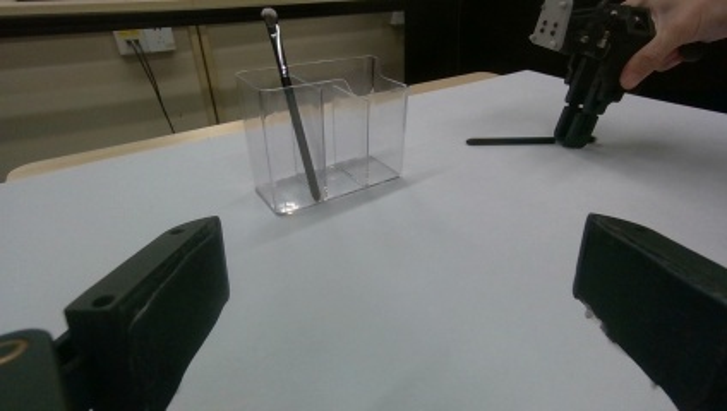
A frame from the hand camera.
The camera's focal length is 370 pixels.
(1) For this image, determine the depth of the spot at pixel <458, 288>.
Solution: roughly 234 millimeters
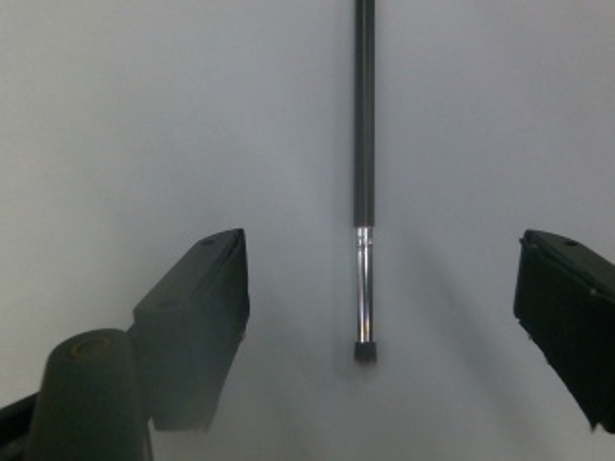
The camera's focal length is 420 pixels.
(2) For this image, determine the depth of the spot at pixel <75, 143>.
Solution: roughly 159 millimeters
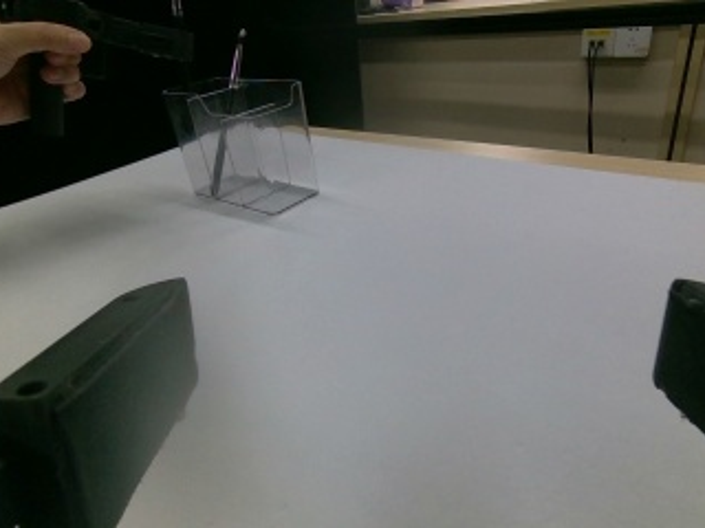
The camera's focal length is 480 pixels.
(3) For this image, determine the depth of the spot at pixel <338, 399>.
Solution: roughly 221 millimeters
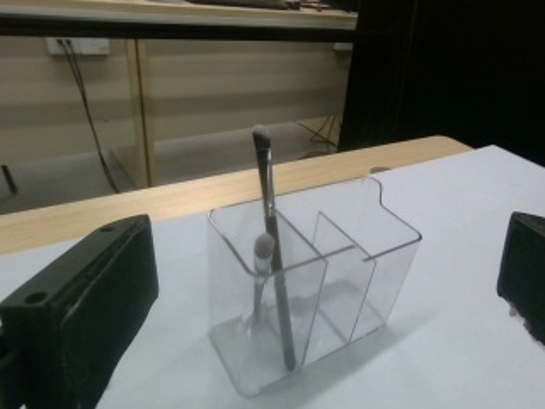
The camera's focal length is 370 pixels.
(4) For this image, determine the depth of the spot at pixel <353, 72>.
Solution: roughly 1366 millimeters
